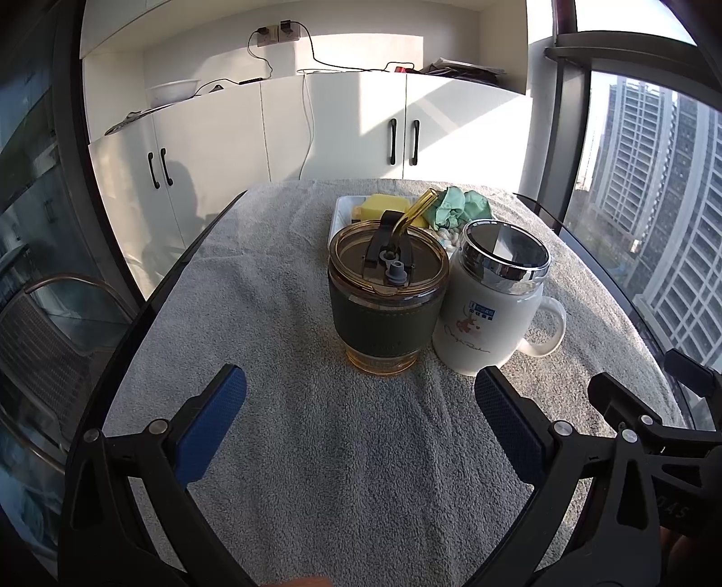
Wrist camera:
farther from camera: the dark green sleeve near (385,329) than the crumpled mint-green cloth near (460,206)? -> no
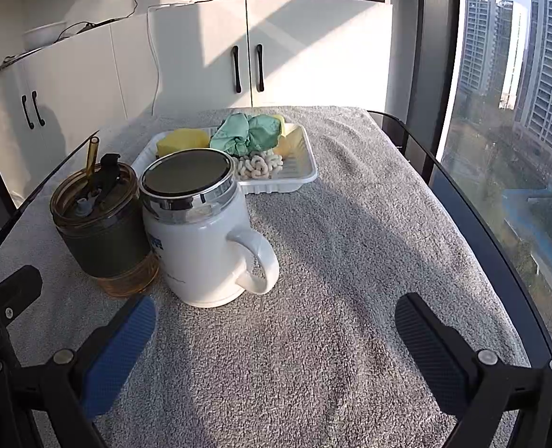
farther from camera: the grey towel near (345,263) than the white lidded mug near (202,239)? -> yes
